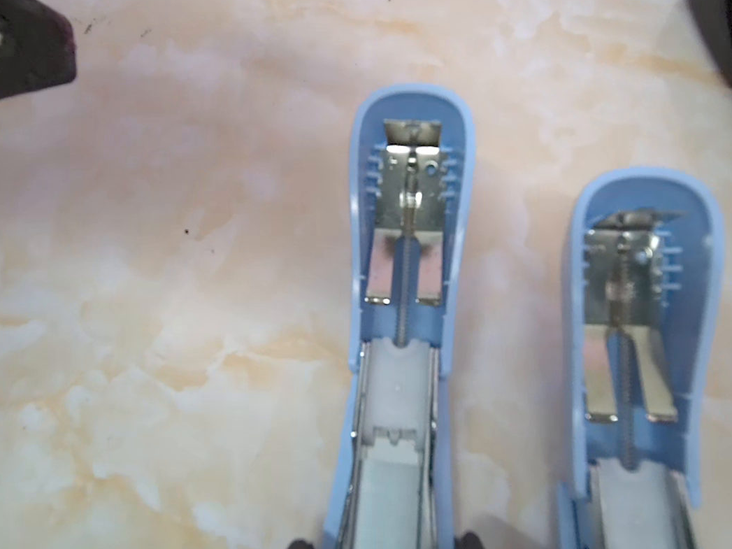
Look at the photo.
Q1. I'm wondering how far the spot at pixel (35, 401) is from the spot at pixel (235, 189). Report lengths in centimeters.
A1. 7.7 centimeters

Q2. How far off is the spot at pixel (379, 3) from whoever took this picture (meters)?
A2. 0.197 meters

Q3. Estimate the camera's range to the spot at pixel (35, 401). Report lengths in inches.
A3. 4.8 inches

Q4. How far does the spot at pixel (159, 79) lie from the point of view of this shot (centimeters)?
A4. 18.3 centimeters

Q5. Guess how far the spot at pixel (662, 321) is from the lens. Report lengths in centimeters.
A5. 9.1 centimeters

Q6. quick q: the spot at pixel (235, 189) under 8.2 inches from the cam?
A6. yes

